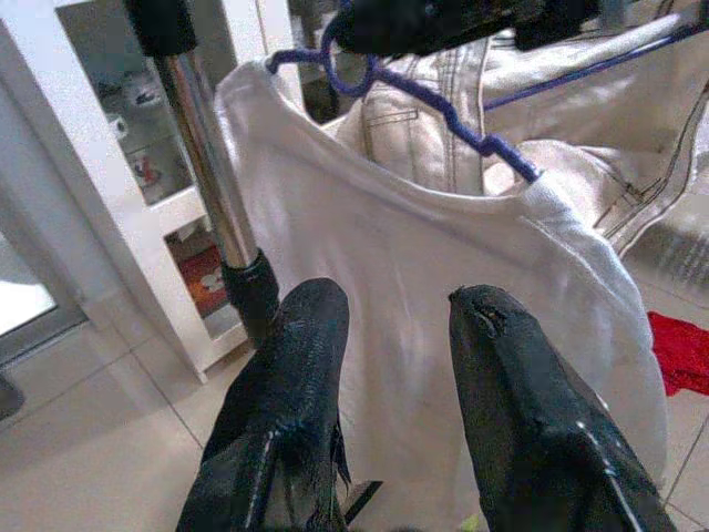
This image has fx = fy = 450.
(1) Is the spot at (296, 426) nearer the camera than the spot at (10, 48), or is it the reverse? Answer in a sentence.
Solution: The spot at (296, 426) is closest.
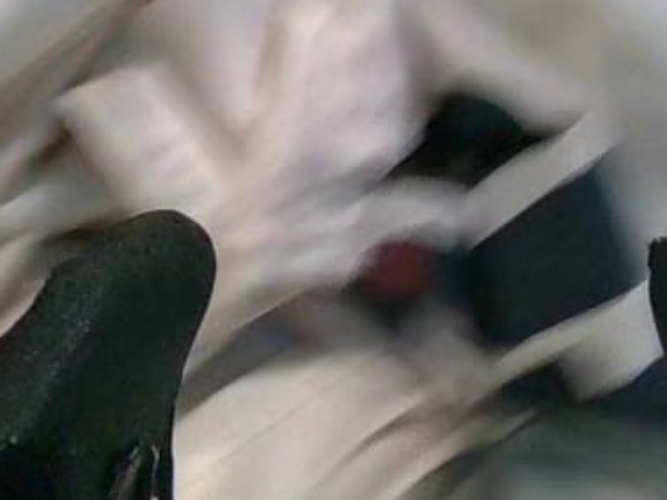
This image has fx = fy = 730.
(2) Is the white garment at (325, 109) nearer the camera than the spot at (55, 463), or is it the reverse? Answer in a sentence.
Solution: The spot at (55, 463) is closest.
